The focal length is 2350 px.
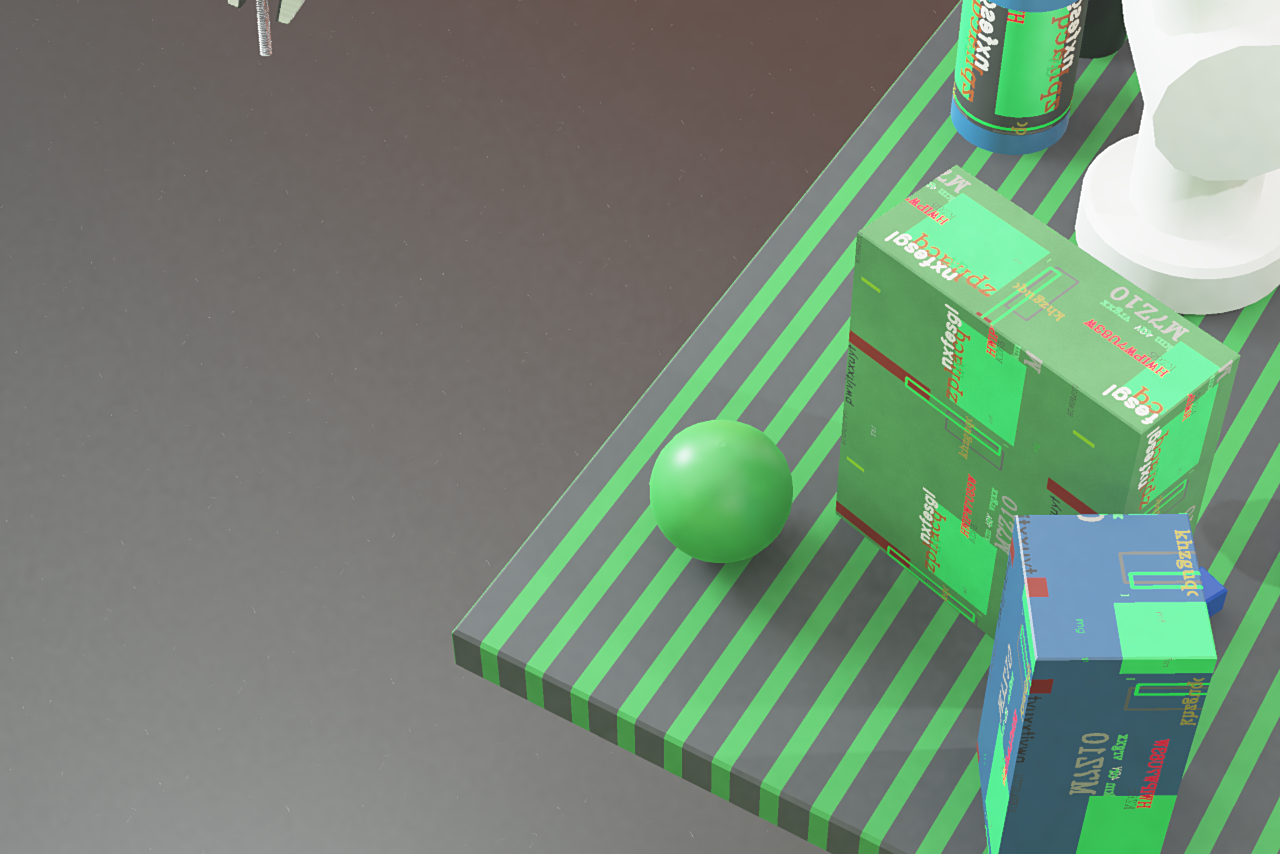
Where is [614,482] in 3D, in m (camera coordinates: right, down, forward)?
(-0.013, 0.028, 1.203)

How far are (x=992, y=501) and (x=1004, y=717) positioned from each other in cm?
11.2

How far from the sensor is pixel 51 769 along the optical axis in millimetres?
2178

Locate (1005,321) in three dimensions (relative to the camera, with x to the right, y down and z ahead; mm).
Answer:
(155, -45, 1000)

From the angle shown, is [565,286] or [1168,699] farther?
[565,286]

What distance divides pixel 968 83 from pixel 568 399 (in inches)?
46.14

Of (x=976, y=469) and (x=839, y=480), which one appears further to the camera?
(x=839, y=480)

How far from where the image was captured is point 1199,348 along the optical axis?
3.243 ft

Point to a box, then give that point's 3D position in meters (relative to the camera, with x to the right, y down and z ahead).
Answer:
[1093, 684], at (0.179, 0.102, 0.930)

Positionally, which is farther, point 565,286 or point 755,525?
point 565,286

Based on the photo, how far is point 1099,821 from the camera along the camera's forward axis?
1.006 meters

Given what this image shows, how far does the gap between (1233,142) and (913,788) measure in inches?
14.65

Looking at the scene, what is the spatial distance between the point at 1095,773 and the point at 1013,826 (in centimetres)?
5.1

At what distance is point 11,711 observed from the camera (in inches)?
87.46

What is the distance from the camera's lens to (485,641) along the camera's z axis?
3.734 feet

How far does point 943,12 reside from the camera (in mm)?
2880

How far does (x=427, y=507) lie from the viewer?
2.378 meters

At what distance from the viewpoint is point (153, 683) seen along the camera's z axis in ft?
7.350
